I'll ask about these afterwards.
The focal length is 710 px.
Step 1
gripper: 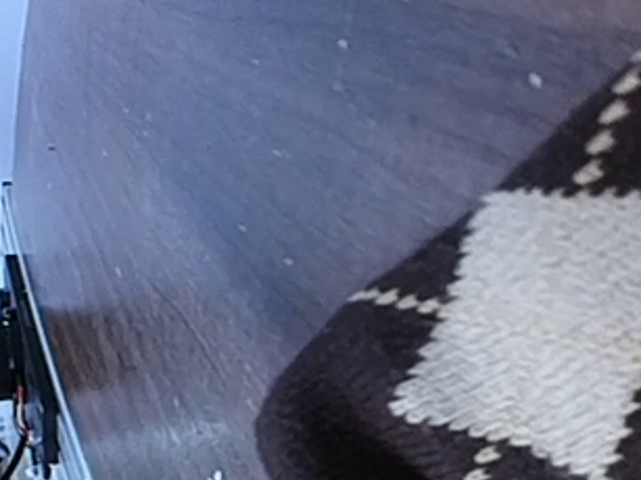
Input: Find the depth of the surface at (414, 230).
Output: 0.105 meters
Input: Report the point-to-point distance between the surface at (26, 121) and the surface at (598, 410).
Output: 0.496 meters
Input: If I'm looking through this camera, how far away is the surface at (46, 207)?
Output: 0.398 meters
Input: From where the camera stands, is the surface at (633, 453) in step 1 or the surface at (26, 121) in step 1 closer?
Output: the surface at (633, 453) in step 1
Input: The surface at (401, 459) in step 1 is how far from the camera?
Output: 0.096 meters
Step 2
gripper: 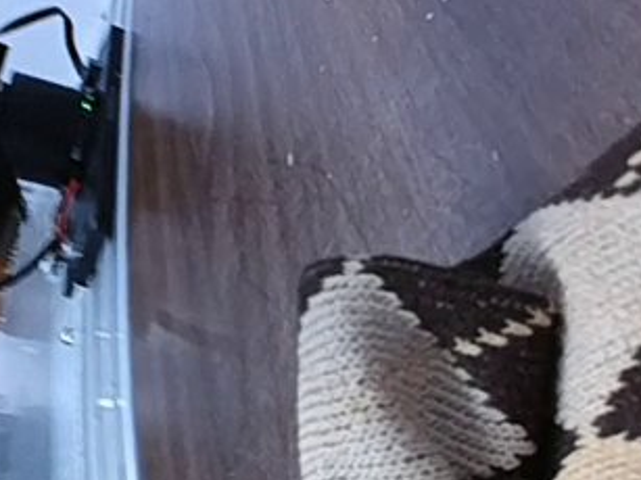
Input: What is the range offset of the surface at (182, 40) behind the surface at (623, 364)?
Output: 0.241 meters
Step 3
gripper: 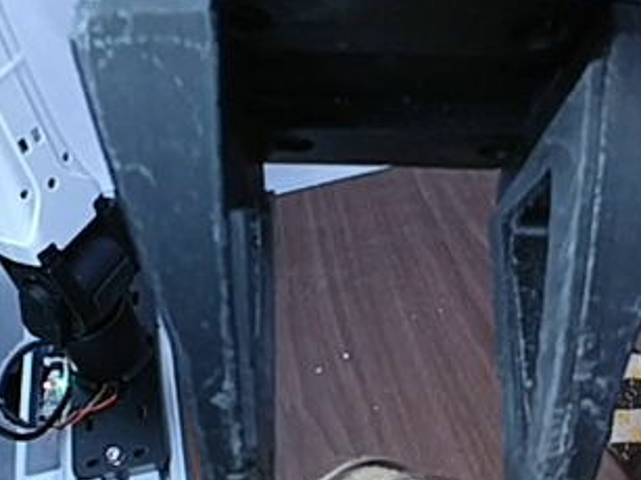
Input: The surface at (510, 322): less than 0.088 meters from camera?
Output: no
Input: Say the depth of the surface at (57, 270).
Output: 0.407 meters
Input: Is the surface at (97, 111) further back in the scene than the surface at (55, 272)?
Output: no
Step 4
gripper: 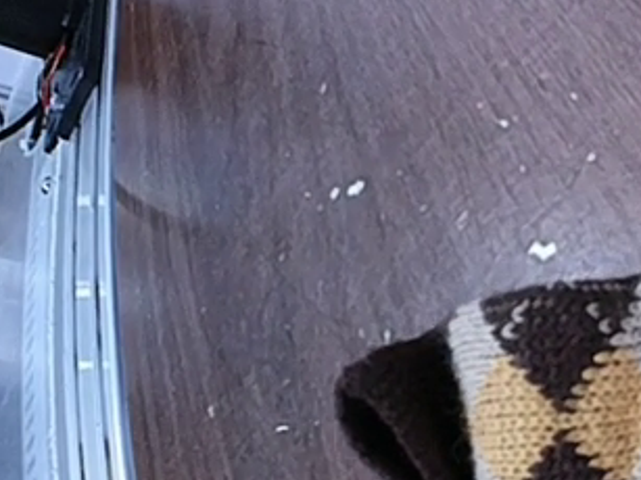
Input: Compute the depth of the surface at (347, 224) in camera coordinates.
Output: 0.140 meters
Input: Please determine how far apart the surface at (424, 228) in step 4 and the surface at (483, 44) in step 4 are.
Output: 0.034 meters
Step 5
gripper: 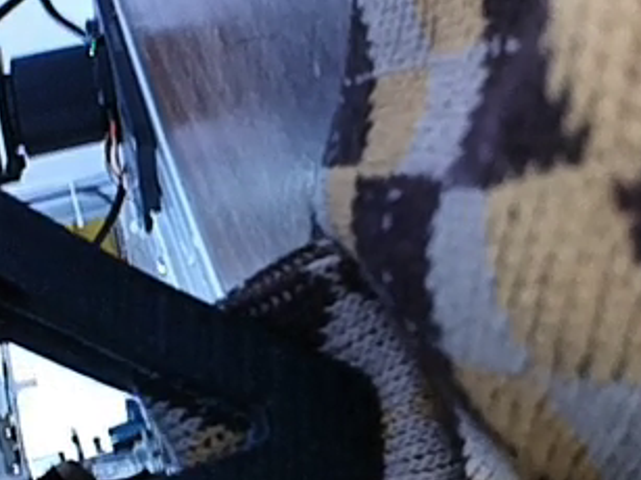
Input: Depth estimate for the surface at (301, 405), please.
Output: 0.086 meters
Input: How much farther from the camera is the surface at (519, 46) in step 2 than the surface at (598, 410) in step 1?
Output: 0.049 meters
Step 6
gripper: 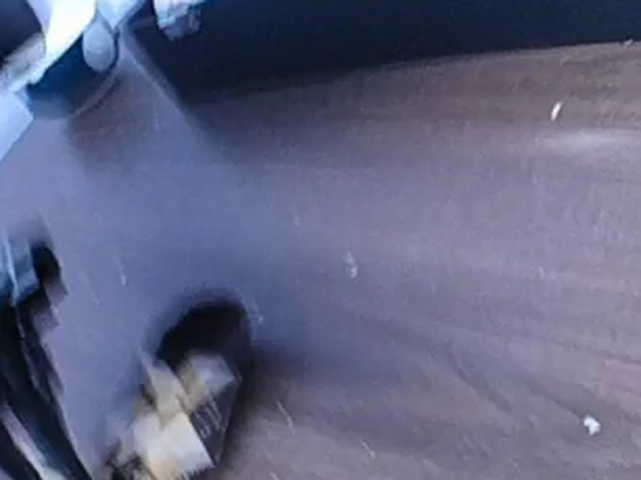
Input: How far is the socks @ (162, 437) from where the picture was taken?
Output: 0.277 meters
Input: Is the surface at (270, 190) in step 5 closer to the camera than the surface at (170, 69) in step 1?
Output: yes
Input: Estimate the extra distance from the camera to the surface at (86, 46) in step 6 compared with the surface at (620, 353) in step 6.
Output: 0.368 meters
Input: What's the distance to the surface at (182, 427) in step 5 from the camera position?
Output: 0.088 meters
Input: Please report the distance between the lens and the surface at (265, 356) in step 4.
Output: 0.155 meters
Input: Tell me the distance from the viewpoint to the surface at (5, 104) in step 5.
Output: 0.371 meters
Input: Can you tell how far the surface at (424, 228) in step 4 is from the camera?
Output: 0.120 meters
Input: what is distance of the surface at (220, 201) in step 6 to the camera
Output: 0.391 meters
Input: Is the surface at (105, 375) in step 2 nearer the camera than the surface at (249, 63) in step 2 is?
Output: no
